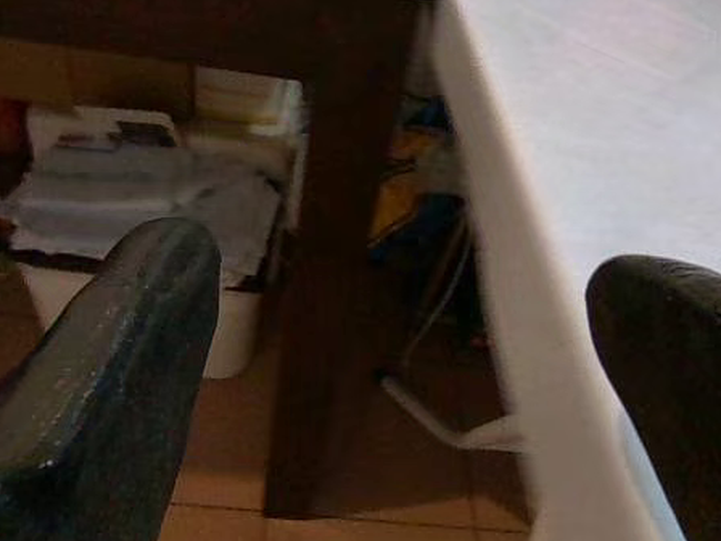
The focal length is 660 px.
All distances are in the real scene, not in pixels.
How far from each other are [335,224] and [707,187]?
337 millimetres

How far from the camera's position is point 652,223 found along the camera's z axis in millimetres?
202

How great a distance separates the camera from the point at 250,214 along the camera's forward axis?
898mm

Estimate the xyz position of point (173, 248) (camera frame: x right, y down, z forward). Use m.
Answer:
(-0.025, -0.003, 0.088)

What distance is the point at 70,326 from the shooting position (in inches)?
2.80

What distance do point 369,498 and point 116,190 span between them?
0.538 meters

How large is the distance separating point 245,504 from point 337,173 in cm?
56.2

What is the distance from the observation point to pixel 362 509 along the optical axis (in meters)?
0.900

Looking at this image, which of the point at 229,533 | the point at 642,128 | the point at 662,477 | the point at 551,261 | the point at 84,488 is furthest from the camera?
the point at 229,533

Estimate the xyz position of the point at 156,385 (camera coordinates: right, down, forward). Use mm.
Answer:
(-23, 13, 75)

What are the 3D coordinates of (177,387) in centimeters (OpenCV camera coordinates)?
(-2.3, 1.4, 8.2)

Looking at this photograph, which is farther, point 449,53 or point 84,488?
point 449,53

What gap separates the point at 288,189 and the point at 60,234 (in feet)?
1.071

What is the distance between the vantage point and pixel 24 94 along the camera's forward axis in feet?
3.090

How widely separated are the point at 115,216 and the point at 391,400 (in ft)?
1.605

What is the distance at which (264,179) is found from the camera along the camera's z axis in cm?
97.4

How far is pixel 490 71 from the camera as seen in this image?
27.7 centimetres

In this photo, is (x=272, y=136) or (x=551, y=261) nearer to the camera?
(x=551, y=261)

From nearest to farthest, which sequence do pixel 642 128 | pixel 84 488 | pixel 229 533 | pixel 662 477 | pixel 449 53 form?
1. pixel 84 488
2. pixel 662 477
3. pixel 642 128
4. pixel 449 53
5. pixel 229 533

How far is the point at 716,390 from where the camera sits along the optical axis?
7.4cm

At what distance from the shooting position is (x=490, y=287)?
8.64 inches

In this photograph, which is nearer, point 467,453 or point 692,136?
point 692,136

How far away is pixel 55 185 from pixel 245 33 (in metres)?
0.582
